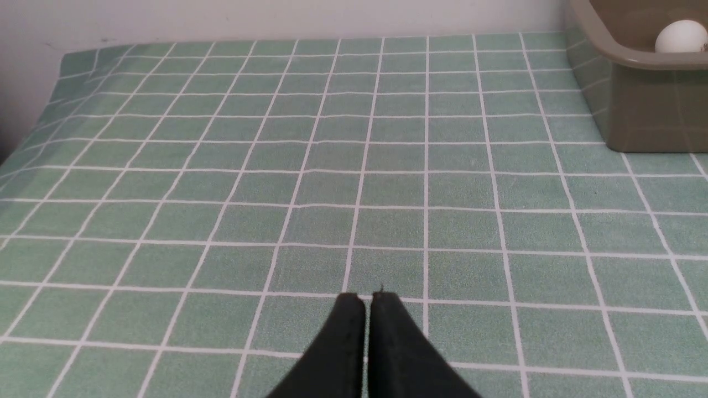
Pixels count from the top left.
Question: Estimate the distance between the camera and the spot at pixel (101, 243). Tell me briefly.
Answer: It's about 13.7 inches away.

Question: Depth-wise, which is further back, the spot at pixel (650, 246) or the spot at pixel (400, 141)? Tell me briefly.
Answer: the spot at pixel (400, 141)

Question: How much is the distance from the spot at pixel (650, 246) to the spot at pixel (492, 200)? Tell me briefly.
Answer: roughly 4.0 inches

